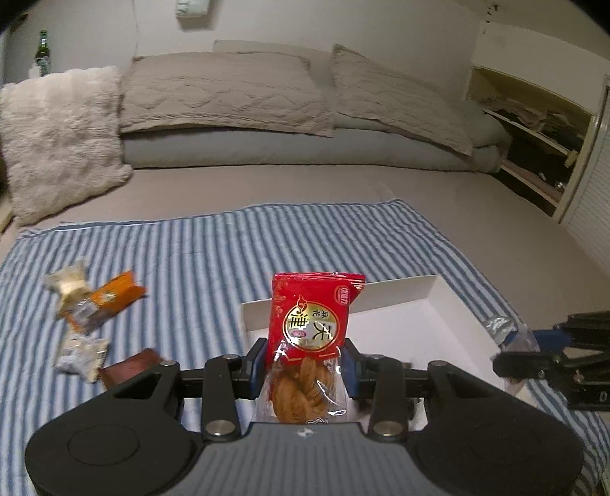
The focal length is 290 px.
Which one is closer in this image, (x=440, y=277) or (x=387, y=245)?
(x=440, y=277)

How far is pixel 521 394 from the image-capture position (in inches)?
10.88

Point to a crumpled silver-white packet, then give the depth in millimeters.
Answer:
[82,353], 261 millimeters

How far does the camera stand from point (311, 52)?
943mm

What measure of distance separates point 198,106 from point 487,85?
67.59 inches

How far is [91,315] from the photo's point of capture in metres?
0.30

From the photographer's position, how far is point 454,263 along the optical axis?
53.0 centimetres

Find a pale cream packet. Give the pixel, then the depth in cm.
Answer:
[71,281], 31.6 cm

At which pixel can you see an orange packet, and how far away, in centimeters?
(111, 298), 33.0 centimeters

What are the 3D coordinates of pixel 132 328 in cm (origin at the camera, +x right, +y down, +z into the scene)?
(-23.5, 6.9, 33.5)

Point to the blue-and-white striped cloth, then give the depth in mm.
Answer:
(214, 252), 474 mm

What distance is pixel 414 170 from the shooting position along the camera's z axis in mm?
1058

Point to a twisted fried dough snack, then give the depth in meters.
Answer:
(309, 336), 0.135 meters

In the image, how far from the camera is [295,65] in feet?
2.92

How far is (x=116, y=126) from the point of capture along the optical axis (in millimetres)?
567

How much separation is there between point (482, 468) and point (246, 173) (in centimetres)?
84.5

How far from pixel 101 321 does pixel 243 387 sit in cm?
34.1

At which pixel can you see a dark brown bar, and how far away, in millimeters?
(132, 366), 281 millimeters

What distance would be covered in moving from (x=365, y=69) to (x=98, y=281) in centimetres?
120.3

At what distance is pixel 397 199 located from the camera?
0.74 meters

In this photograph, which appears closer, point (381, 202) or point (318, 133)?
point (381, 202)

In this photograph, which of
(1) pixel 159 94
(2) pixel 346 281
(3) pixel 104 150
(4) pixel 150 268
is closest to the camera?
(2) pixel 346 281

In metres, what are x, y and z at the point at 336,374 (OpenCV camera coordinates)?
(0.015, 0.046, 0.129)
